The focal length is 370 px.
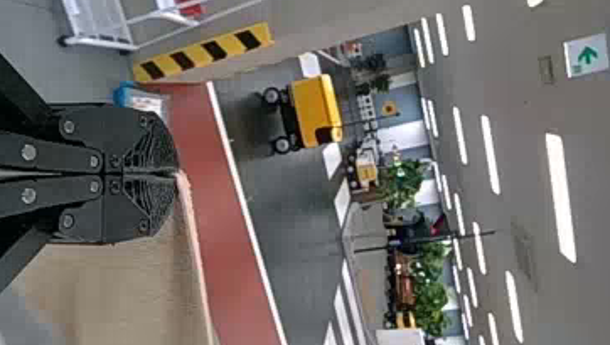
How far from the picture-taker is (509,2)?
381.9cm

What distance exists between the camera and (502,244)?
6.27 meters

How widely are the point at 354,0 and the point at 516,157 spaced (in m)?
3.93

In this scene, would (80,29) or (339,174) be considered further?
(339,174)

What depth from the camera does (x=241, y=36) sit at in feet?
5.86

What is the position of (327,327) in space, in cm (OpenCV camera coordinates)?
(28.5, 196.1, 459.9)

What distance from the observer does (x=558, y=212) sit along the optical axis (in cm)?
357.6

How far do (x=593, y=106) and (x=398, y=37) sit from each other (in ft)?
29.30

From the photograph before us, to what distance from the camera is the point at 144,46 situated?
189.1 cm

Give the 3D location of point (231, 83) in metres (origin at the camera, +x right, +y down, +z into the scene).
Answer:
(-0.669, -0.814, 3.318)

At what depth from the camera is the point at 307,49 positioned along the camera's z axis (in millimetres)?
2328

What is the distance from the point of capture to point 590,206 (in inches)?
118.53

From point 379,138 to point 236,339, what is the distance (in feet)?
32.67

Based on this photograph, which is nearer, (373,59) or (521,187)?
(521,187)

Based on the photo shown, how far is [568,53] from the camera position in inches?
90.34

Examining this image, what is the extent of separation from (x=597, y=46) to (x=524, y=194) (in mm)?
2789

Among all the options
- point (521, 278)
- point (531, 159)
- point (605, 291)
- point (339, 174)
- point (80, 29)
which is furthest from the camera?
point (339, 174)

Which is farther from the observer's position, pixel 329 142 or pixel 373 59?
pixel 373 59

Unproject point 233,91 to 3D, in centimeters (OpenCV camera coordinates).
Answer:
(-65.2, -73.5, 331.0)

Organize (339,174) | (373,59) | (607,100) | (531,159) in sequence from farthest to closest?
(373,59), (339,174), (531,159), (607,100)

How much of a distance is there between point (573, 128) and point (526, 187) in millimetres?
1641

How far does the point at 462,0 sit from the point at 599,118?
1.47m

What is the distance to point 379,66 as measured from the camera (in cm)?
1111.2
